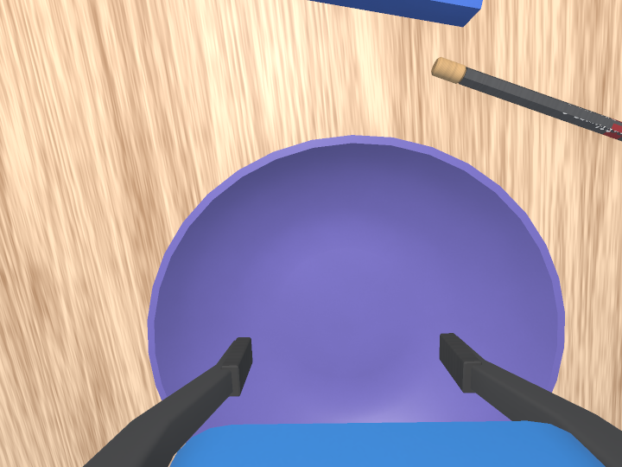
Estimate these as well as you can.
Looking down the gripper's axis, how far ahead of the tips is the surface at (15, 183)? 3.0 centimetres.
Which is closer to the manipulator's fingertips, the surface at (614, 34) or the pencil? The pencil.
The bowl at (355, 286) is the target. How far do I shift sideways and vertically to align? Right by 0.8 centimetres, up by 2.0 centimetres.
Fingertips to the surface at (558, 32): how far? 17.8 centimetres.
